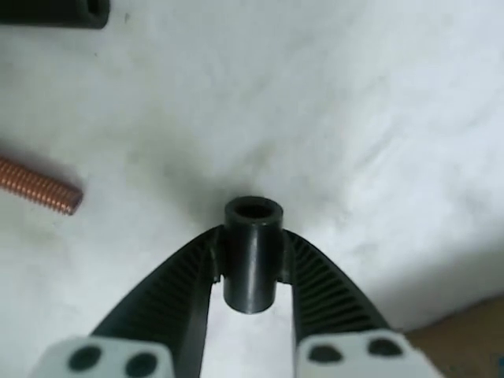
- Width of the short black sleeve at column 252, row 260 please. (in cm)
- 1.9 centimeters
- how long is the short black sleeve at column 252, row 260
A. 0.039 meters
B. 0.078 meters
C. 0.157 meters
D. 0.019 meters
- A. 0.039 meters
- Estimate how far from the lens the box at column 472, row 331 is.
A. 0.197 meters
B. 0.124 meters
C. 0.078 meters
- B. 0.124 meters
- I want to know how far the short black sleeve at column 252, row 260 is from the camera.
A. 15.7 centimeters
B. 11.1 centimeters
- B. 11.1 centimeters
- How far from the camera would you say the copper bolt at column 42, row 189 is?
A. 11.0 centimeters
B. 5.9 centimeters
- A. 11.0 centimeters
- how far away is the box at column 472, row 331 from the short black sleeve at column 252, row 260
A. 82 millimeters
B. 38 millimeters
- A. 82 millimeters
